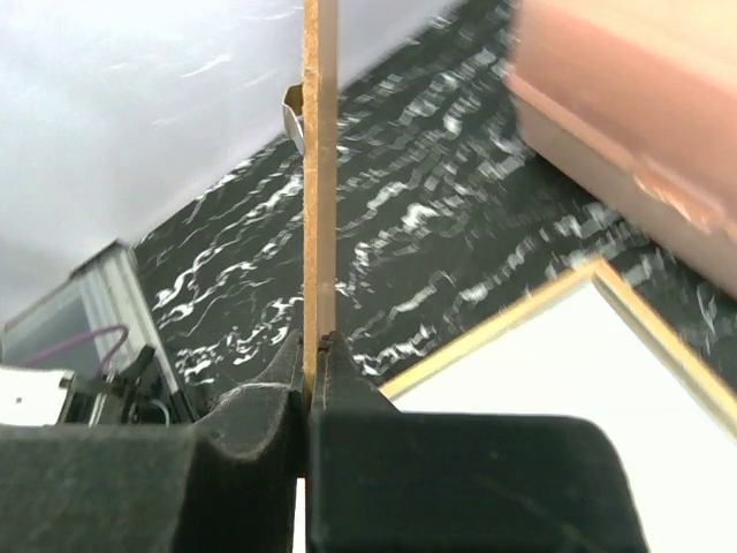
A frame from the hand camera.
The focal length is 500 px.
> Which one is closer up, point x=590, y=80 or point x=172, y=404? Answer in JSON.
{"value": "point x=590, y=80"}
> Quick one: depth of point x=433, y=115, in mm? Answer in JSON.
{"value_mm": 670}
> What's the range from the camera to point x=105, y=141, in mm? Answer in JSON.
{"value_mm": 617}
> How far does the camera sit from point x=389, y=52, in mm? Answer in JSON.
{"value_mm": 744}
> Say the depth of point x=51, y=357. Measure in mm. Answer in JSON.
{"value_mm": 691}
